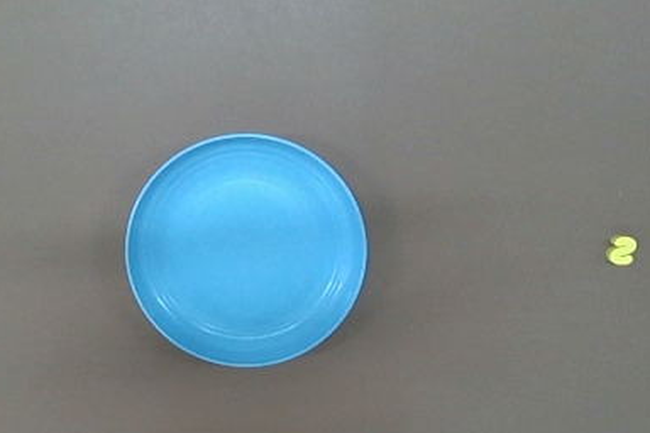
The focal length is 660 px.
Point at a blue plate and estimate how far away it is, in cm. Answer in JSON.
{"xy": [247, 234], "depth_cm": 55.0}
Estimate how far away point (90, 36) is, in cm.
51.5
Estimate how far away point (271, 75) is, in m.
0.521
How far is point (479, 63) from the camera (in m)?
0.514
